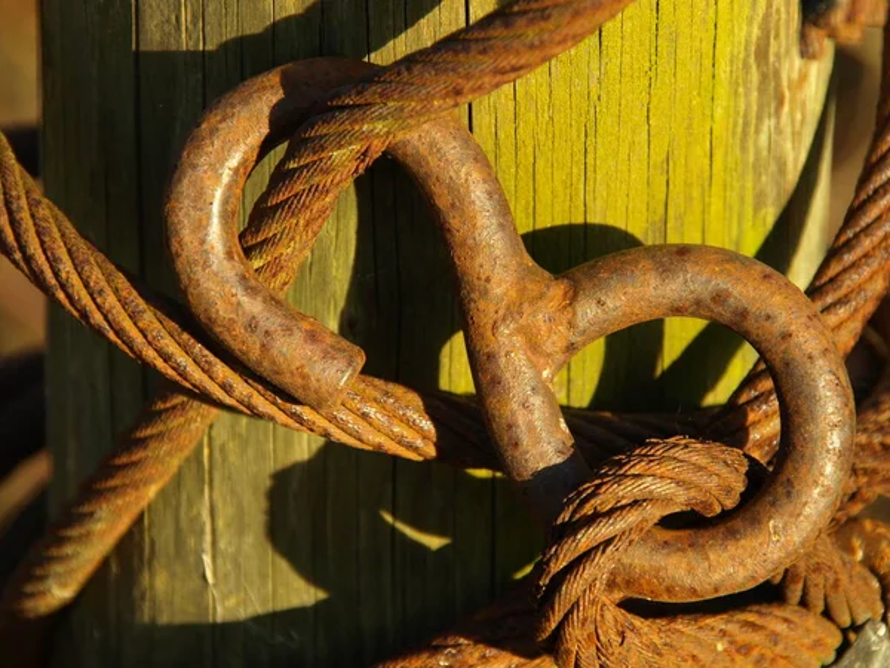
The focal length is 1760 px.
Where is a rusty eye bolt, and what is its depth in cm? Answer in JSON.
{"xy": [542, 345], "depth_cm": 40.4}
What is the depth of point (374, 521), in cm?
43.5
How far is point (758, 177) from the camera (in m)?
0.442
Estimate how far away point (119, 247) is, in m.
0.443
